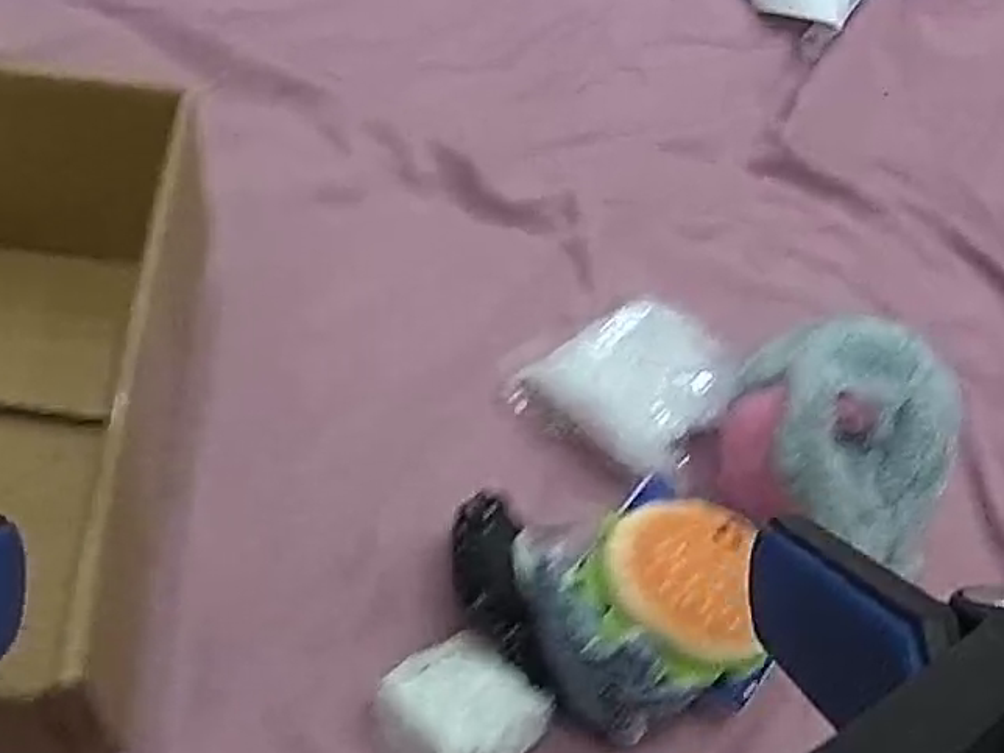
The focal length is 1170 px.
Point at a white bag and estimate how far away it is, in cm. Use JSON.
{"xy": [622, 379], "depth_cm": 38.5}
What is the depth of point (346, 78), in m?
0.501
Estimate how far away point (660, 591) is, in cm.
31.2
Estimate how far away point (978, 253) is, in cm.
47.1
